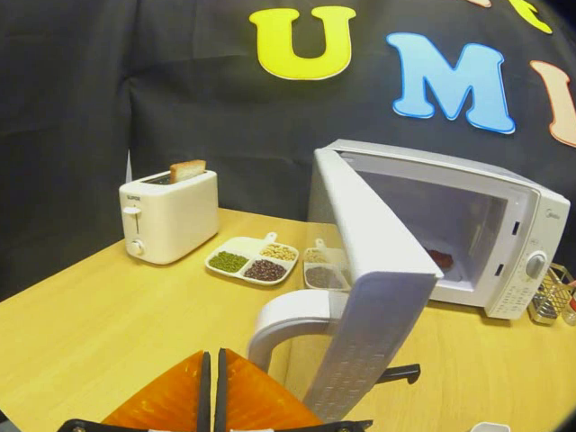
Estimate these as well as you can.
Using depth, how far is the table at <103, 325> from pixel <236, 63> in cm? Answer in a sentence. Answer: The Euclidean distance from the table at <103, 325> to pixel <236, 63> measures 84.3 centimetres.
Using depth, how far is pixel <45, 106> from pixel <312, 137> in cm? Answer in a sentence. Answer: The Euclidean distance from pixel <45, 106> to pixel <312, 137> measures 76.0 centimetres.
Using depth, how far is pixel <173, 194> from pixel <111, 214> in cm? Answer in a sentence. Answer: The Euclidean distance from pixel <173, 194> to pixel <111, 214> measures 55.6 centimetres.
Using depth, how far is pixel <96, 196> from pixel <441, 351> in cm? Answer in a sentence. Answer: The Euclidean distance from pixel <96, 196> to pixel <441, 351> measures 98.4 centimetres.
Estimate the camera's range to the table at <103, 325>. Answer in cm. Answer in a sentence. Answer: The distance between the camera and the table at <103, 325> comes out to 32.6 centimetres.
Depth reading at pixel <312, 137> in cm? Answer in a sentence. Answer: Along the camera's viewing axis, pixel <312, 137> is 79.6 centimetres out.
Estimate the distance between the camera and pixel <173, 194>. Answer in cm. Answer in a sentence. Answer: The range from the camera to pixel <173, 194> is 47.0 centimetres.
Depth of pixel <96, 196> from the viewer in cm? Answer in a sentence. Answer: In camera coordinates, pixel <96, 196> has a depth of 78.9 centimetres.
